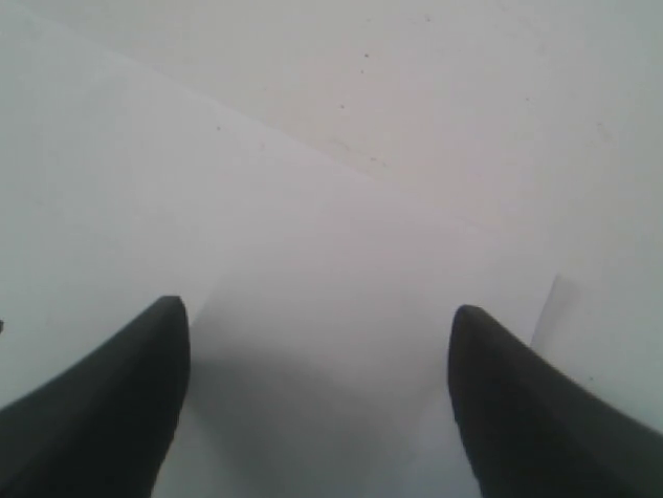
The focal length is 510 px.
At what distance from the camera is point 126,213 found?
149mm

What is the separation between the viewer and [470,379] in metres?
0.110

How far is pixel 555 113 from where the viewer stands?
176 millimetres

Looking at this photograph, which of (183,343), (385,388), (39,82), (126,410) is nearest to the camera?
(126,410)

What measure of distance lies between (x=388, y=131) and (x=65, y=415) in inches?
4.95

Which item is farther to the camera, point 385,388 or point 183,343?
point 385,388

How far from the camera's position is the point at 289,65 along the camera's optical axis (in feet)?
0.571

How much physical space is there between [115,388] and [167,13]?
0.471ft

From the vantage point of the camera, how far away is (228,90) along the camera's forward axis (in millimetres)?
168

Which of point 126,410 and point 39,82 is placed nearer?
point 126,410

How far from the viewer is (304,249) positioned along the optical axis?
0.492 ft

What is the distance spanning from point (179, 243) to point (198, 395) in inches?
1.66

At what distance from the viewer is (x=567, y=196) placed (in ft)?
0.538

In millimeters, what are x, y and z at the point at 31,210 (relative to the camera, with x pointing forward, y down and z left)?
(147, -11, 85)

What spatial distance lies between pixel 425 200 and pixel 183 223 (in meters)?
0.073

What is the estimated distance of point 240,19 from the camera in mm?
179

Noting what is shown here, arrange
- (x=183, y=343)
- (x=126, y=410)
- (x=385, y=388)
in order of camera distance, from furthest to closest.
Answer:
(x=385, y=388)
(x=183, y=343)
(x=126, y=410)

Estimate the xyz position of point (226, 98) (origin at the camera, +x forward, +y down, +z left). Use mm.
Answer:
(167, -49, 34)

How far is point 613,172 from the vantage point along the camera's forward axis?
169 millimetres

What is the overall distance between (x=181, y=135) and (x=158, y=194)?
2.1 cm

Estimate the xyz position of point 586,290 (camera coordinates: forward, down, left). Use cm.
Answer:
(15.3, 1.2, -7.4)

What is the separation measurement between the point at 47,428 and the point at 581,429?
0.239 feet
